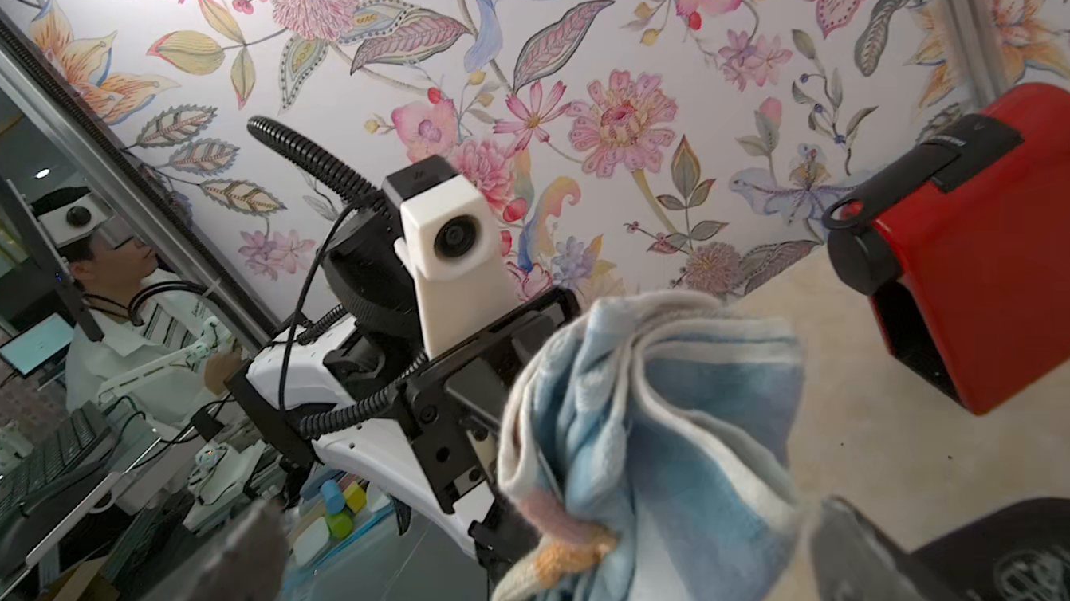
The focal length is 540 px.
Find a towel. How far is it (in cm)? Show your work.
Position in the image: (647, 422)
Endpoints: (509, 497), (798, 521)
Span in pixels = √((798 - 509)² + (521 - 497)²) = 290 px
Actual span ≈ 7.3 cm
Distance = focal length × actual span / span in pixels = 540 × 7.3 / 290 = 13.6 cm
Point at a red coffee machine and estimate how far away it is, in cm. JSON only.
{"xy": [988, 242], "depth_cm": 43.1}
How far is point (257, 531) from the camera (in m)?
0.087
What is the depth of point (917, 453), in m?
0.470
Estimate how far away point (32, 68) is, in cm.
61.6
